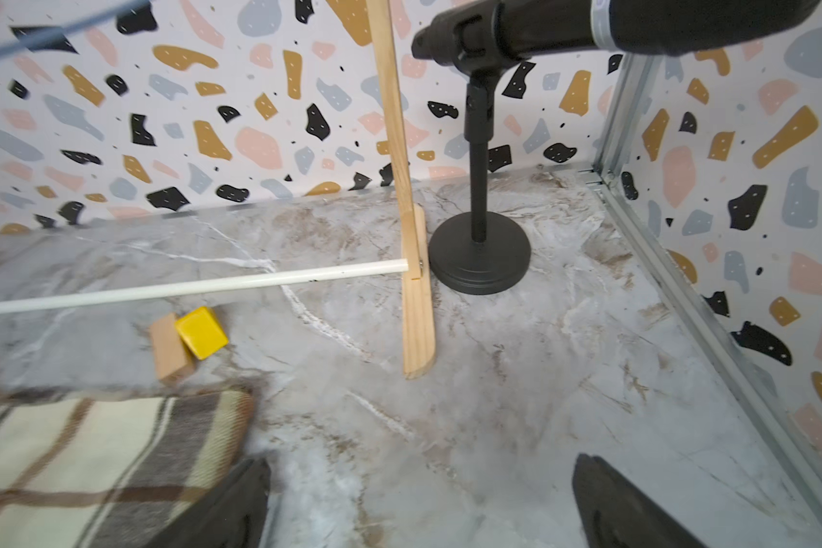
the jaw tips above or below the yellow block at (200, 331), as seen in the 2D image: below
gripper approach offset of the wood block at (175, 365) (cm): 16.7
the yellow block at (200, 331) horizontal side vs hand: left
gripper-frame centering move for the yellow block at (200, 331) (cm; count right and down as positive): [-21.5, 8.4]
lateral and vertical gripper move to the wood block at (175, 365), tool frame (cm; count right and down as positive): [-22.5, 10.0]
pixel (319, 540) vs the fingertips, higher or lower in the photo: lower
